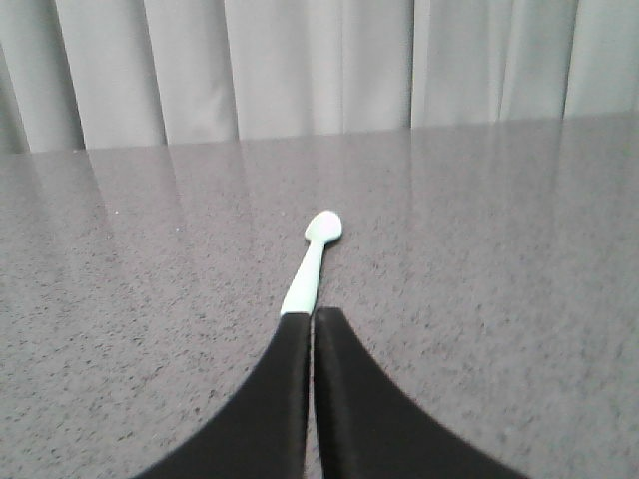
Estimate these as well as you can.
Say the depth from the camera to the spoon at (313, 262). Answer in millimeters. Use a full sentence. The distance from the camera to the spoon at (313, 262) is 383 millimeters.
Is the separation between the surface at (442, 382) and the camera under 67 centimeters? yes
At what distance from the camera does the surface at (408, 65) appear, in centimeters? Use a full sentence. The surface at (408, 65) appears at a camera distance of 75.0 centimeters.
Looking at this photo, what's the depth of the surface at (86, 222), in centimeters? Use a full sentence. The surface at (86, 222) appears at a camera distance of 53.0 centimeters.
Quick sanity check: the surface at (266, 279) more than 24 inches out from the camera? no
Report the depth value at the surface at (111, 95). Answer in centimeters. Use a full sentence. Seen from the camera, the surface at (111, 95) lies at a depth of 78.7 centimeters.
